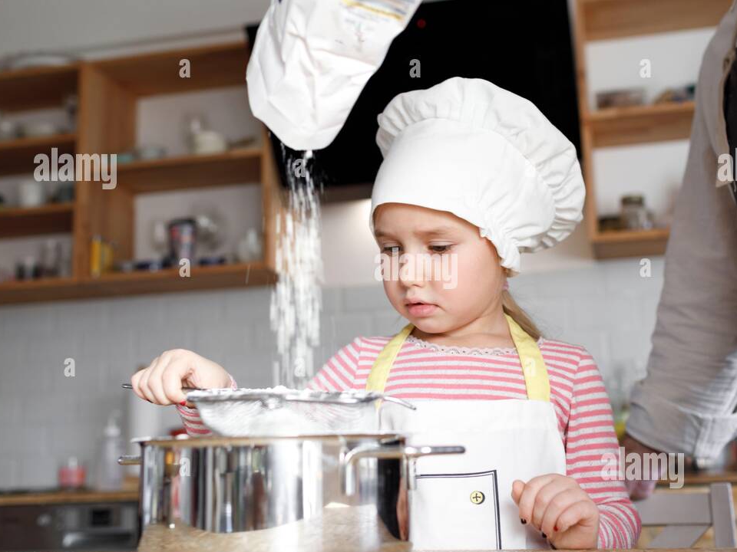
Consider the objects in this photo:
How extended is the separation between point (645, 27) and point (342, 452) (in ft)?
9.11

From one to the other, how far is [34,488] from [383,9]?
9.54 feet

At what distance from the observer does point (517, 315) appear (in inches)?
45.9

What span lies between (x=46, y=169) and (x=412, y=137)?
9.03 feet

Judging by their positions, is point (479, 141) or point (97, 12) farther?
point (97, 12)

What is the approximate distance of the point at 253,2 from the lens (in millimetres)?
3418

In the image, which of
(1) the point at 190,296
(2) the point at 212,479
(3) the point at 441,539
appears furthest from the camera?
(1) the point at 190,296

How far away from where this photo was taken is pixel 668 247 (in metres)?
1.28

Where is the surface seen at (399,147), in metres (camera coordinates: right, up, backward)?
(0.04, 0.15, -1.07)

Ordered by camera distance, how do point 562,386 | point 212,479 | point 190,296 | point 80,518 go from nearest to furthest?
1. point 212,479
2. point 562,386
3. point 80,518
4. point 190,296

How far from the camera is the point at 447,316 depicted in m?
1.07

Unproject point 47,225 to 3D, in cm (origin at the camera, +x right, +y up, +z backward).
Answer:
(-119, 19, -344)

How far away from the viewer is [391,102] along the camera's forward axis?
1.14 meters

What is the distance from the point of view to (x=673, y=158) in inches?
116

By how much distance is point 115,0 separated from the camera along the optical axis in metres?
3.57

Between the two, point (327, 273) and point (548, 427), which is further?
point (327, 273)

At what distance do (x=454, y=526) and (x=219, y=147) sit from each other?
2.47 metres

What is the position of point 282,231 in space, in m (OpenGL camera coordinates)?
(-0.25, 0.13, -2.69)

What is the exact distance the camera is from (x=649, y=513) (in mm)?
1275

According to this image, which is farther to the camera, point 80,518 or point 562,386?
point 80,518

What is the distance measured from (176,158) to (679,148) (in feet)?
5.49

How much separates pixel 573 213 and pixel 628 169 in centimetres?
194

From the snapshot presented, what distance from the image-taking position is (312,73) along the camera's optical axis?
2.74 ft
